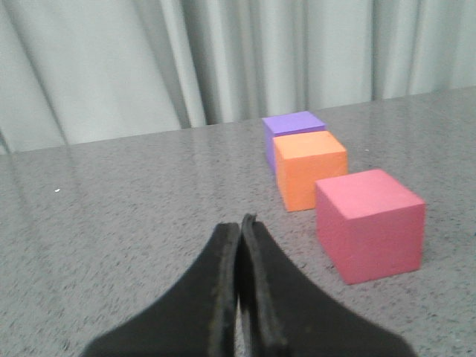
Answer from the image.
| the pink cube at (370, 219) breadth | 8.8 cm. |
